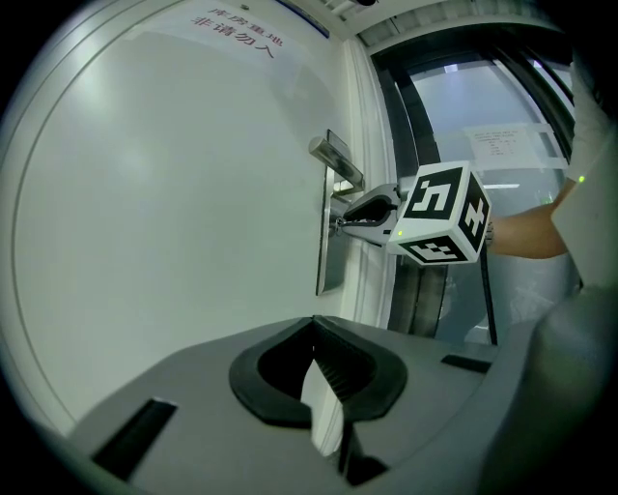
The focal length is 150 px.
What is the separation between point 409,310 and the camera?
441 mm

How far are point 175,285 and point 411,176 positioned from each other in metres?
0.273

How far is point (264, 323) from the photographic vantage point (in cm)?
18.2

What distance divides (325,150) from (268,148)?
0.081 m

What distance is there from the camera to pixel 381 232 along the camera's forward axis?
0.582ft

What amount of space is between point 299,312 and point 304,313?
1.1 cm

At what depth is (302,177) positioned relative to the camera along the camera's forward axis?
219 mm

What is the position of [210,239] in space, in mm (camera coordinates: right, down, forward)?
(-104, -8, 137)

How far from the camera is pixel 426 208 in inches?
4.01

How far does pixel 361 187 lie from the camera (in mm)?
227

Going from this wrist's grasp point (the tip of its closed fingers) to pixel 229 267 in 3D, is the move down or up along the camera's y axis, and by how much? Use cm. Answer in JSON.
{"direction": "up", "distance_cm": 3.1}

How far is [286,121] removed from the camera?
0.189m

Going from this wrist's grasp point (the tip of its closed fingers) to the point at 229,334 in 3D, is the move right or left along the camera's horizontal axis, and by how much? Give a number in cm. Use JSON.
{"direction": "left", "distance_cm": 10.6}

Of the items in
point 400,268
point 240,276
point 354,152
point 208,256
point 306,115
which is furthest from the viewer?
point 400,268

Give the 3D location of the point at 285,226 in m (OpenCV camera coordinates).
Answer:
(-0.034, -0.029, 0.202)

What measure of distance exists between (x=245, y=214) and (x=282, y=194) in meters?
0.061

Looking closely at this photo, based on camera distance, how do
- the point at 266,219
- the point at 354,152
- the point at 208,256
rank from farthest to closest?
the point at 354,152 > the point at 266,219 > the point at 208,256

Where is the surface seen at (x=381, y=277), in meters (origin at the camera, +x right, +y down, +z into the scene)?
(0.175, 0.075, 0.328)

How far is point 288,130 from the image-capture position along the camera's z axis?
0.635 feet

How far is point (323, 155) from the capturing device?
0.159 m

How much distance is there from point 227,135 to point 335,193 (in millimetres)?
192

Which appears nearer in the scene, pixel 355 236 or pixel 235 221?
pixel 235 221

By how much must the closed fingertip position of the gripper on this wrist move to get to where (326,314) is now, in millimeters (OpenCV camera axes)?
(26, 79, 160)

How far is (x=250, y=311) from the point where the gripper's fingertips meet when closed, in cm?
10.6

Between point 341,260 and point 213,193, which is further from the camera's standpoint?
point 341,260

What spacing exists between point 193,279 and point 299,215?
16.3 cm

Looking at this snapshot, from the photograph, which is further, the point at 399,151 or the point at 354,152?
the point at 399,151
